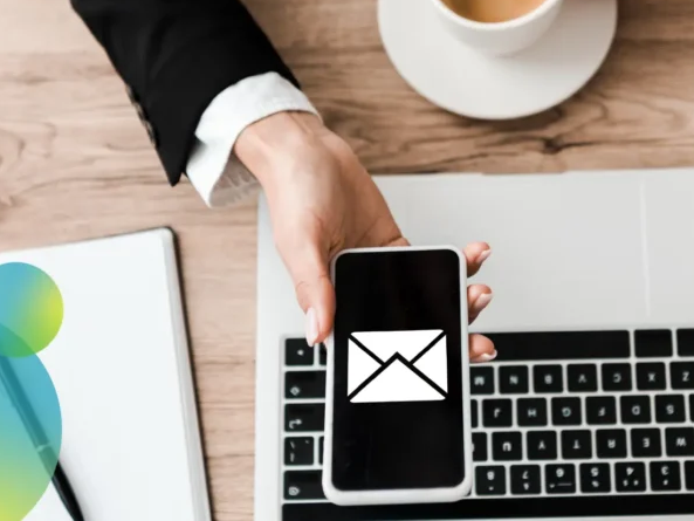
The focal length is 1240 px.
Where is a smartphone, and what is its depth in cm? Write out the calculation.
Position in the image: (399, 378)
Edge pixels: (392, 504), (402, 249)
Apparent size = √((402 - 392)² + (504 - 249)²) = 255 px
Physical size ≈ 12.9 cm
Depth = focal length · physical size / apparent size = 1240 · 12.9 / 255 = 62.7 cm
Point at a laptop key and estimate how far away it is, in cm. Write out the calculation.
Position in the image: (561, 345)
Edge pixels: (496, 347), (627, 344)
Apparent size = √((627 - 496)² + (347 - 344)²) = 131 px
Physical size ≈ 7.6 cm
Depth = focal length · physical size / apparent size = 1240 · 7.6 / 131 = 71.9 cm
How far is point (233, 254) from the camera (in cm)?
74.3
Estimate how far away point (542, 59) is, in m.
0.742
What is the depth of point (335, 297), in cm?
64.3
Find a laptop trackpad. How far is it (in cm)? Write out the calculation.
Position in the image: (536, 242)
Edge pixels: (383, 192), (645, 280)
Apparent size = √((645 - 383)² + (280 - 192)²) = 276 px
Physical size ≈ 16.3 cm
Depth = focal length · physical size / apparent size = 1240 · 16.3 / 276 = 73.2 cm
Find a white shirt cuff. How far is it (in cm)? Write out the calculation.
Position in the image: (226, 130)
Edge pixels: (199, 193), (276, 73)
Apparent size = √((276 - 199)² + (193 - 73)²) = 143 px
Physical size ≈ 8.2 cm
Depth = focal length · physical size / apparent size = 1240 · 8.2 / 143 = 71.1 cm
